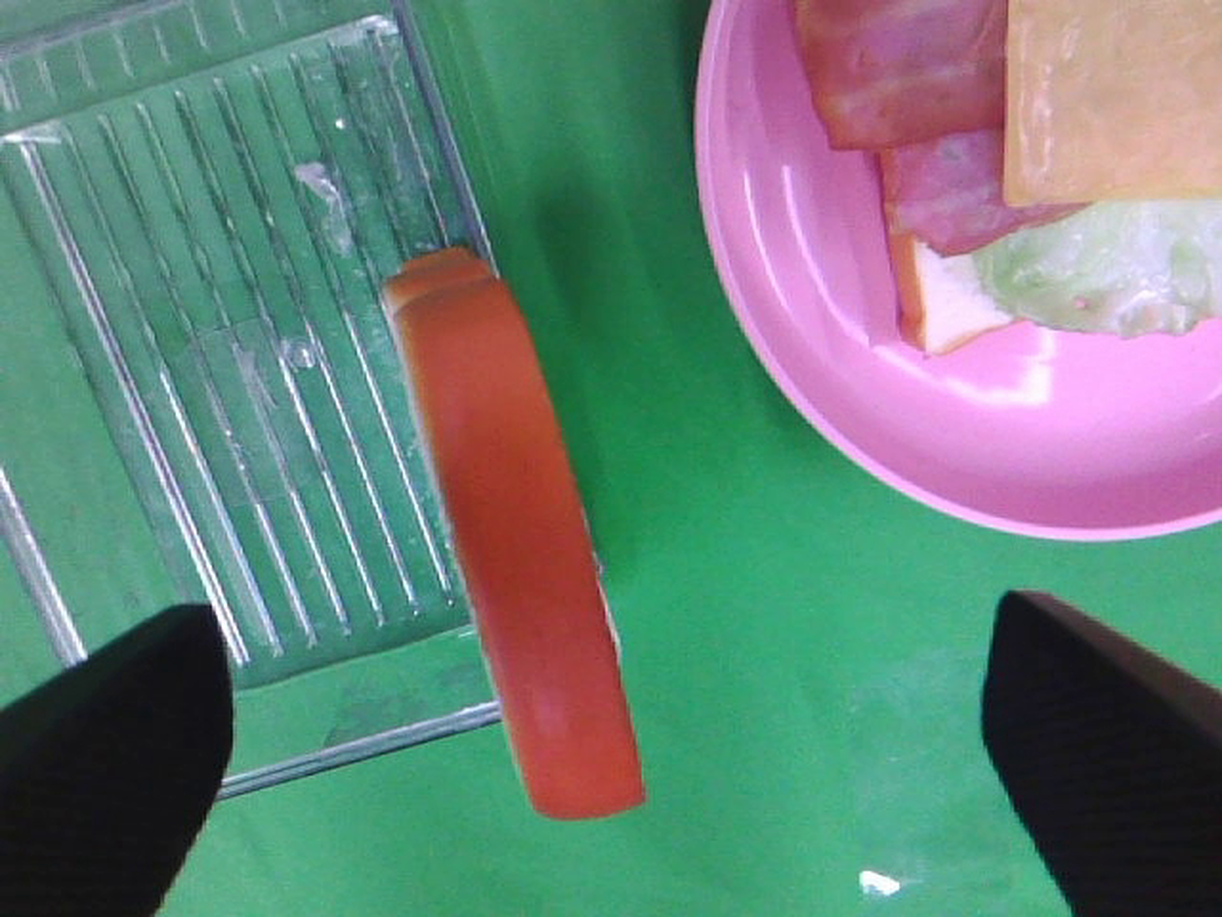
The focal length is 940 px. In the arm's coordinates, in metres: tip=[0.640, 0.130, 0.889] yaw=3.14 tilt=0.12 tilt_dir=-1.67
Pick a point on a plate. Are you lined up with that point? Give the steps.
Plate: at (1033, 430)
Going straight down, the gripper lands at: (602, 588)
Gap right in the picture ≈ 0.123 m
Gap up in the picture ≈ -0.006 m (as if seen from straight overhead; perspective puts the point's pixel above the landing spot)
Picture right, in the arm's axes = (cos(yaw), sin(yaw)) = (cos(3.14), sin(3.14)) = (-1.000, 0.002)
Picture up, in the arm's axes = (-sin(yaw), cos(yaw)) = (-0.002, -1.000)
Move = gap right × picture right + gap up × picture up = 0.123 × (-1.000, 0.002) + (-0.006) × (-0.002, -1.000) = (-0.123, 0.006) m
Goal = tip + move = (0.640, 0.130) + (-0.123, 0.006) = (0.517, 0.136) m
Length of the move = √((-0.123)² + 0.006²) = 0.123 m
Lined up (within 0.02 m)? 0.123 ≥ 0.02, so no
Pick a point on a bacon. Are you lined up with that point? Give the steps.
Bacon: at (940, 182)
Going straight down, the gripper lands at: (602, 588)
Gap right in the picture ≈ 0.084 m
Gap up in the picture ≈ 0.061 m
Picture right, in the arm's axes = (cos(yaw), sin(yaw)) = (cos(3.14), sin(3.14)) = (-1.000, 0.002)
Picture up, in the arm's axes = (-sin(yaw), cos(yaw)) = (-0.002, -1.000)
Move = gap right × picture right + gap up × picture up = 0.084 × (-1.000, 0.002) + 0.061 × (-0.002, -1.000) = (-0.084, -0.061) m
Goal = tip + move = (0.640, 0.130) + (-0.084, -0.061) = (0.556, 0.069) m
Length of the move = √((-0.084)² + (-0.061)²) = 0.104 m
Lined up (within 0.02 m)? 0.104 ≥ 0.02, so no
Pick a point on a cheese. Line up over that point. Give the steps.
Cheese: at (1114, 115)
Going straight down, the gripper lands at: (602, 588)
Gap right in the picture ≈ 0.125 m
Gap up in the picture ≈ 0.077 m
Picture right, in the arm's axes = (cos(yaw), sin(yaw)) = (cos(3.14), sin(3.14)) = (-1.000, 0.002)
Picture up, in the arm's axes = (-sin(yaw), cos(yaw)) = (-0.002, -1.000)
Move = gap right × picture right + gap up × picture up = 0.125 × (-1.000, 0.002) + 0.077 × (-0.002, -1.000) = (-0.125, -0.077) m
Goal = tip + move = (0.640, 0.130) + (-0.125, -0.077) = (0.515, 0.053) m
Length of the move = √((-0.125)² + (-0.077)²) = 0.147 m
Lined up to begin with (within 0.02 m)? 0.147 ≥ 0.02, so no
